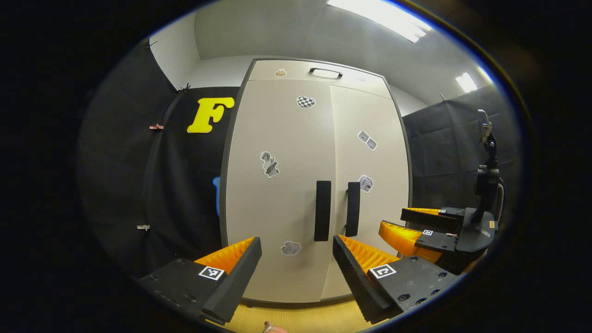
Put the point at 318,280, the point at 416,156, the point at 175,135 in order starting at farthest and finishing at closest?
the point at 416,156 > the point at 175,135 > the point at 318,280

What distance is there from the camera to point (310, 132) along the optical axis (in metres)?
0.35

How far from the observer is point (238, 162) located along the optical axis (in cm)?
32.4

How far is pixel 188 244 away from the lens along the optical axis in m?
0.61

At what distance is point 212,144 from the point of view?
2.441 feet

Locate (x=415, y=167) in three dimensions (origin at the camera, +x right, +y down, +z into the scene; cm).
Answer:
(109.0, -2.4, 103.0)

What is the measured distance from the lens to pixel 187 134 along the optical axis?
27.78 inches

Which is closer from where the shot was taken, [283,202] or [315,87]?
[283,202]

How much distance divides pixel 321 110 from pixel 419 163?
48.45 inches

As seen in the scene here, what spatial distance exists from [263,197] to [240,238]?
126mm

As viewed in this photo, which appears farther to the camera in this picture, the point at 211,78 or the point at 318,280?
the point at 211,78

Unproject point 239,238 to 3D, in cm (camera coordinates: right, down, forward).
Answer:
(-12.8, 18.0, 28.9)

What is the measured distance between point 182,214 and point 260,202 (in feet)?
2.32

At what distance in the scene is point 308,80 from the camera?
392 mm

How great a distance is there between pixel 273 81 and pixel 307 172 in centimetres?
33.8

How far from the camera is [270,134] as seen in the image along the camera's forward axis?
0.34 meters

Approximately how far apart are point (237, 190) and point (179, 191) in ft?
2.14

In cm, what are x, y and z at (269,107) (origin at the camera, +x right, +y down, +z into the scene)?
(-6.8, -18.6, 35.7)

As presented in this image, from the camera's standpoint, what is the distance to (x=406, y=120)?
1.11m

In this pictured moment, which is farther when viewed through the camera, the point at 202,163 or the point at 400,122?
the point at 202,163

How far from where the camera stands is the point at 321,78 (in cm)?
40.9

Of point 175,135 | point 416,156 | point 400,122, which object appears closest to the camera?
point 400,122

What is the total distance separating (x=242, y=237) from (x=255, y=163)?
19.7 centimetres
